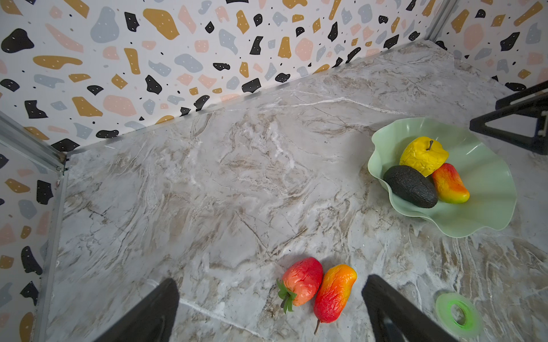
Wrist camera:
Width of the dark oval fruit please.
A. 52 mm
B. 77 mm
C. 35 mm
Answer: A
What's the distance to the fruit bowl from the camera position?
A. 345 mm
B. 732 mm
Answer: A
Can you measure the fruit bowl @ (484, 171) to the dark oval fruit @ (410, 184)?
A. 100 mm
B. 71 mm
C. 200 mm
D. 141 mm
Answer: D
